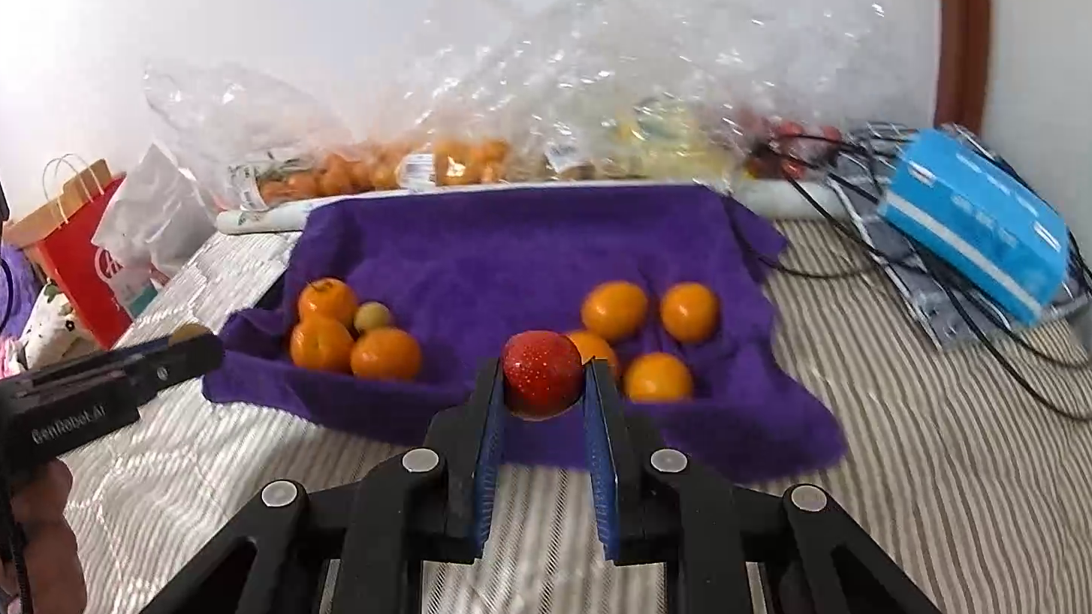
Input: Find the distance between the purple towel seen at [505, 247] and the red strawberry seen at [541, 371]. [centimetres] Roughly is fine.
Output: ~26 cm
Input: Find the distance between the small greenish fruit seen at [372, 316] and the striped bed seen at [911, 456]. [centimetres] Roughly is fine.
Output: ~33 cm
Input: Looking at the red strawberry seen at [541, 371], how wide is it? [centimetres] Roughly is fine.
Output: ~2 cm
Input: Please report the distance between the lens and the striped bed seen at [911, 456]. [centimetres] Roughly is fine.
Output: ~16 cm
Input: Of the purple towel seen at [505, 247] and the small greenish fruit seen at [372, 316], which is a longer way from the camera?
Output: the purple towel
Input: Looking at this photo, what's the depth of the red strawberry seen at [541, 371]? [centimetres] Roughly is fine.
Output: ~11 cm
